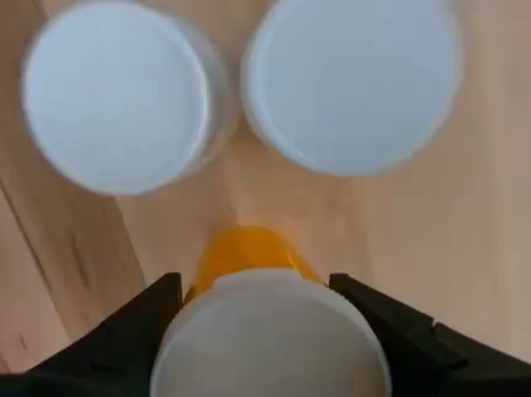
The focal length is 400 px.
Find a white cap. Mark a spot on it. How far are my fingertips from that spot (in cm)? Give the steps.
Where the fingertips would meet: at (261, 287), depth ~ 10.9 cm
White cap: at (354, 60), depth ~ 6.6 cm
Ahead = object depth - fingertip depth = 6.6 - 10.9 = -4.3 cm
Right of the fingertips ~ 1.1 cm
Down from the fingertips ~ -4.5 cm
Straight-line distance = sqrt(ahead**2 + right**2 + down**2) = sqrt((-4.3)**2 + 1.1**2 + (-4.5)**2) = 6.3 cm
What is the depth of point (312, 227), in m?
0.15
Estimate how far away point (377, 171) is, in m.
0.07
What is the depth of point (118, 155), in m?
0.08
